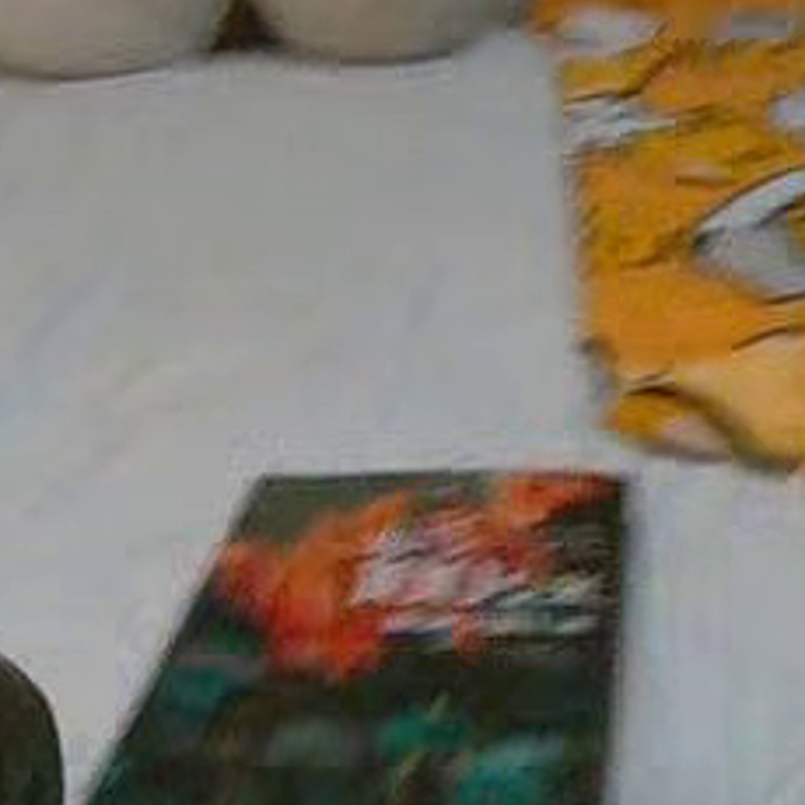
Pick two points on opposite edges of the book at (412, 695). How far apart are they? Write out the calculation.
Real span ≈ 13.4 cm
Opposite edges: (163, 660), (610, 724)
Apparent span = √((610 − 163)² + (724 − 660)²) = 452 px
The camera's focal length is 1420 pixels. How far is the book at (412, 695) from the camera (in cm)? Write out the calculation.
Depth = focal length × real span ÷ apparent span = 1420 × 13.4 ÷ 452 = 42.1 cm
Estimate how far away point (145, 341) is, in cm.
67.1
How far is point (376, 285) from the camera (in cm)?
72.6
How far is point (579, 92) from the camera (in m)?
1.055
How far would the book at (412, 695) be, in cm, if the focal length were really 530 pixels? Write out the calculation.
Depth = focal length × real span ÷ apparent span = 530 × 13.4 ÷ 452 = 15.7 cm
